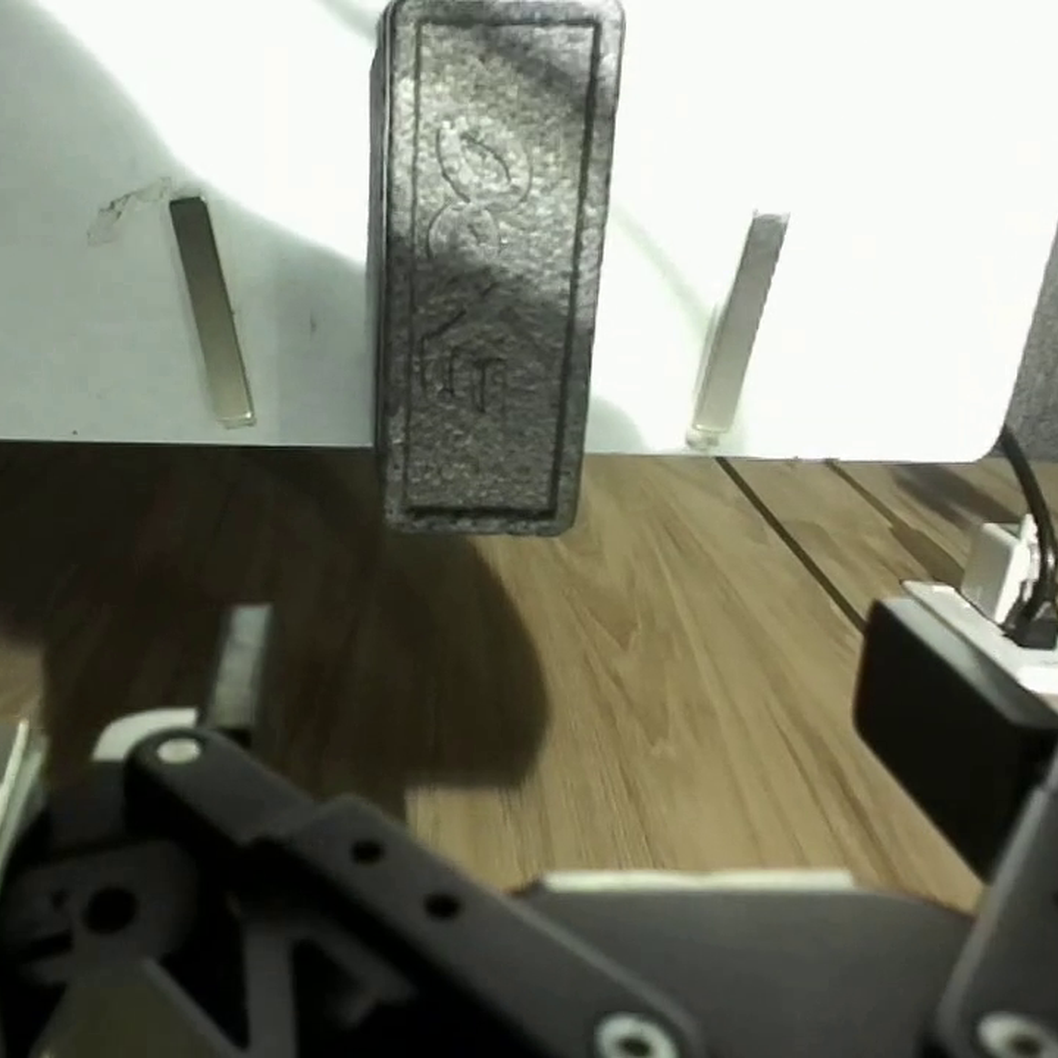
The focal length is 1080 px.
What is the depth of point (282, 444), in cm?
30.3
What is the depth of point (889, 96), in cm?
24.7
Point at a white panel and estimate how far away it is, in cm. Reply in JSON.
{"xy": [30, 324], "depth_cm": 29.5}
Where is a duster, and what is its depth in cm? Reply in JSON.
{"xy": [492, 279], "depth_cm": 24.5}
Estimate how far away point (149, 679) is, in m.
0.57
